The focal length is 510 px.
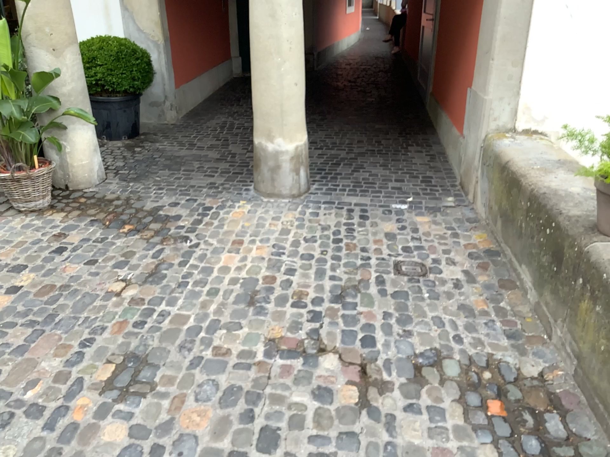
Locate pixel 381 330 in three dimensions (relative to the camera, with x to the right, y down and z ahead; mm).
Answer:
(400, 501, 2504)

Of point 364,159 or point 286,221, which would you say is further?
point 364,159

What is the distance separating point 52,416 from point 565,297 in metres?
2.16

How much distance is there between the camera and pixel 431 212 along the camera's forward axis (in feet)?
12.3

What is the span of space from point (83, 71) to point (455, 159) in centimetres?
314

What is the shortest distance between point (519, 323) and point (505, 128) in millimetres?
1580

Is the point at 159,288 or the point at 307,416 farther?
the point at 159,288

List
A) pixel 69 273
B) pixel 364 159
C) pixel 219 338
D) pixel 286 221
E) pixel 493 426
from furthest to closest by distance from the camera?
1. pixel 364 159
2. pixel 286 221
3. pixel 69 273
4. pixel 219 338
5. pixel 493 426

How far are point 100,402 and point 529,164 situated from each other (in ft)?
8.29

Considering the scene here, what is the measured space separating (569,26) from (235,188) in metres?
2.59

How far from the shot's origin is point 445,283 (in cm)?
289

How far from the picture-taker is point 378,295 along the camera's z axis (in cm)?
279

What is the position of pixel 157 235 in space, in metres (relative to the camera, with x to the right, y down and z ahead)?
(-0.95, 0.05, 3.40)

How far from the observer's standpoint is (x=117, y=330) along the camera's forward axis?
8.09 ft

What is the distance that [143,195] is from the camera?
4039mm

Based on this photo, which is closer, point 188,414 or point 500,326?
point 188,414

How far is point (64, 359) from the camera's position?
2273mm

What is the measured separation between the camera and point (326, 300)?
2.74 metres

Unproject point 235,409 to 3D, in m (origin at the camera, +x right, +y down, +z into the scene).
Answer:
(-0.25, 0.72, 2.02)

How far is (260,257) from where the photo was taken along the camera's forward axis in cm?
315

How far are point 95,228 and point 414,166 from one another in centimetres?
270

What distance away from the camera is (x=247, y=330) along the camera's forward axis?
2.49 meters

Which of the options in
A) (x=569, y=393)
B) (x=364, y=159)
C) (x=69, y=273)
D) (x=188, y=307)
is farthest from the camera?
(x=364, y=159)
